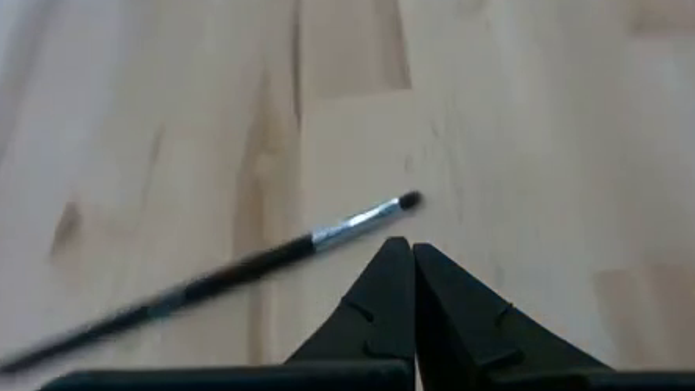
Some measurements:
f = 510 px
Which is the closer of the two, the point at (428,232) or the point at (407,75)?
The point at (428,232).
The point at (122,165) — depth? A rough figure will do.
Around 0.19 meters.
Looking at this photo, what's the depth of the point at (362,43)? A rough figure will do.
Around 0.21 meters.
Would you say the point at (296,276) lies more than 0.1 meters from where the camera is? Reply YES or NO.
YES.
